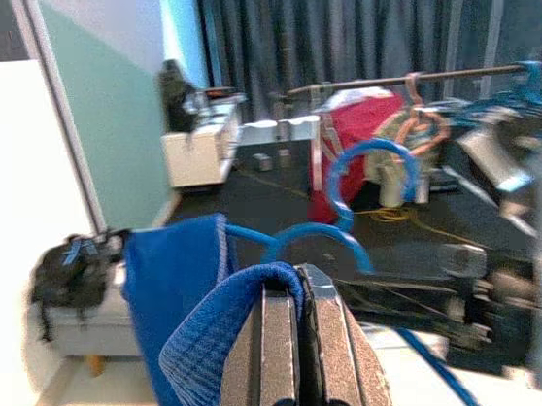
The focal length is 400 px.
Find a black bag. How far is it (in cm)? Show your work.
Location: (71, 272)
Opposite edges: (39, 264), (104, 293)
Size in the image = √((104 - 39)² + (293 - 264)²) = 71 px
Real size ≈ 20.6 cm
Depth = focal length · real size / size in the image = 400 · 20.6 / 71 = 116.1 cm
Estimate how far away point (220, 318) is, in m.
0.105
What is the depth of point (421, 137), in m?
1.059
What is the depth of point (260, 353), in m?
0.074
